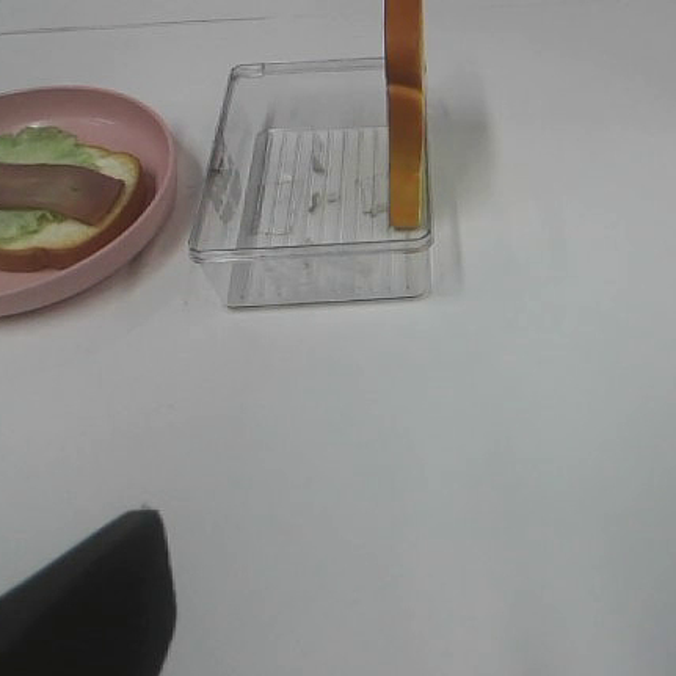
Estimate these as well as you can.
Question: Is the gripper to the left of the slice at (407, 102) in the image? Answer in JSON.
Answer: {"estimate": false}

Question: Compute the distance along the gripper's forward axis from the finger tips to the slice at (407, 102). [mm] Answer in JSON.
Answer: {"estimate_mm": 343}

